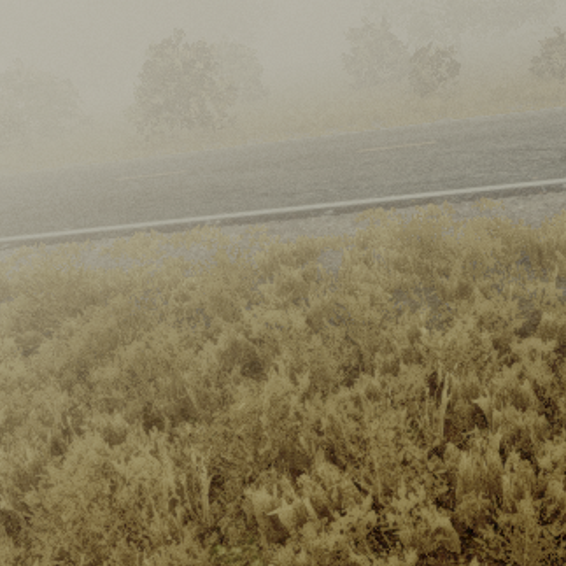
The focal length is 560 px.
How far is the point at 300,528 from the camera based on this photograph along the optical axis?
3306 mm

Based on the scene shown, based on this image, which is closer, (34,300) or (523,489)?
(523,489)

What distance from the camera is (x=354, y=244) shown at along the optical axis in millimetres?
7527

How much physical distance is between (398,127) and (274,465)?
1273 centimetres

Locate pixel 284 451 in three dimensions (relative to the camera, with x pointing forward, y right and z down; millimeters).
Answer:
(4282, 45, 1206)

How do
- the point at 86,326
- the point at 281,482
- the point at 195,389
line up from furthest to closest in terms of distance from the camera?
the point at 86,326
the point at 195,389
the point at 281,482

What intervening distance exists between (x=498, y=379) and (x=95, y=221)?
8.57 meters

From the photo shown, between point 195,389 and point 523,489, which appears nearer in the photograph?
point 523,489

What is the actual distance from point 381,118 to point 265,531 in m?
16.4

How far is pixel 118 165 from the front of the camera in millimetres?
16269

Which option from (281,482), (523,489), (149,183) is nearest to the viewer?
(523,489)

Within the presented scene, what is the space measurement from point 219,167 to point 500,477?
10911mm

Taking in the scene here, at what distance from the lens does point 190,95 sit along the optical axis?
1999cm

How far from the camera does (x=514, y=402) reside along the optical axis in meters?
4.18

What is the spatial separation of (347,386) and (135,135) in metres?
19.3

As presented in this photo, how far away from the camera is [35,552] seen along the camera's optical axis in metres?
3.58

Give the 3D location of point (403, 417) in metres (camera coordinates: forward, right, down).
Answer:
(3.82, 0.84, 0.90)

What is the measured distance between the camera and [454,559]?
3.30 meters

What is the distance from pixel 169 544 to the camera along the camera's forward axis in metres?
3.66

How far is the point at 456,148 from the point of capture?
36.1 ft

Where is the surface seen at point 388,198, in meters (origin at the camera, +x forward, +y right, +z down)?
(8.95, 1.75, -1.40)

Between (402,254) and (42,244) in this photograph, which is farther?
(42,244)
